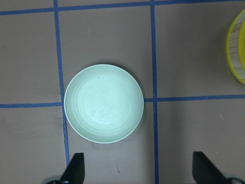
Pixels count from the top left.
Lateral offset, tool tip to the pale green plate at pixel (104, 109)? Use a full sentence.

The side-to-side move that centers the gripper on the pale green plate at pixel (104, 109) is 6.3cm left.

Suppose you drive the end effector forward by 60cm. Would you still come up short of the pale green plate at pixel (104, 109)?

No

